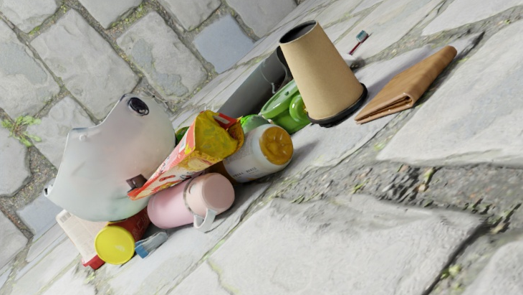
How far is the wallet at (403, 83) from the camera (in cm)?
80.4
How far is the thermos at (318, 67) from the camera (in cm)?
92.1
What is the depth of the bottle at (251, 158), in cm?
97.5
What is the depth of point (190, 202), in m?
0.967
